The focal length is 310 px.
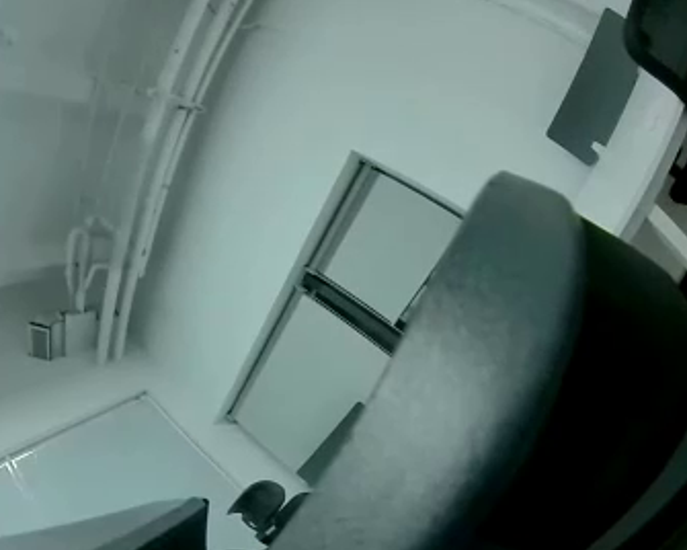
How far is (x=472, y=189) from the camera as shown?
144.3 centimetres

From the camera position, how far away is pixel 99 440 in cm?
146.1

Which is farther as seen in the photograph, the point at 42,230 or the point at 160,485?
the point at 42,230

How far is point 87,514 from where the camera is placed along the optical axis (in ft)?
3.344

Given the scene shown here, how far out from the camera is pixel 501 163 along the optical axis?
1.396 m

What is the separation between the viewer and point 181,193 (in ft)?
6.692

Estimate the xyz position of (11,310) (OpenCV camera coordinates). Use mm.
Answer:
(-2872, 130, 1775)

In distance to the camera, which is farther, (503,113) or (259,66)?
(259,66)

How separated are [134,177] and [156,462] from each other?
74.47 inches

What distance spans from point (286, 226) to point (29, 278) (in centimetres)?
222.1

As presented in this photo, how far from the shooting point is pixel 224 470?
1798 mm

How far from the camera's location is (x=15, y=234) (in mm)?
1566

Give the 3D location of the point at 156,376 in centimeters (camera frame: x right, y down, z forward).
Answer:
(-156.5, 81.5, 220.3)

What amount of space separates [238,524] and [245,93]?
2755mm

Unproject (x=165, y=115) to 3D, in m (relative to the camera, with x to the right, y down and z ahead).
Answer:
(-0.957, -0.973, 1.582)

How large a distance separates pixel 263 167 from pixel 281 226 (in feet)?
1.228

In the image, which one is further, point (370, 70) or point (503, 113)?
point (370, 70)

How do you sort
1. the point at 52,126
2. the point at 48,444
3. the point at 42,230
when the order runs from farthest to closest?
the point at 42,230 → the point at 52,126 → the point at 48,444

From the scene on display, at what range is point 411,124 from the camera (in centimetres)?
151.3

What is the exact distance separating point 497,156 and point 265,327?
1.560m

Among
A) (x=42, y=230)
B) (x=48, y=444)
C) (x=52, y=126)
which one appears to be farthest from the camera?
(x=42, y=230)

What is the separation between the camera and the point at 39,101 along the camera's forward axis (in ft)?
4.457

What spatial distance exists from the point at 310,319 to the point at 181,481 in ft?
4.652
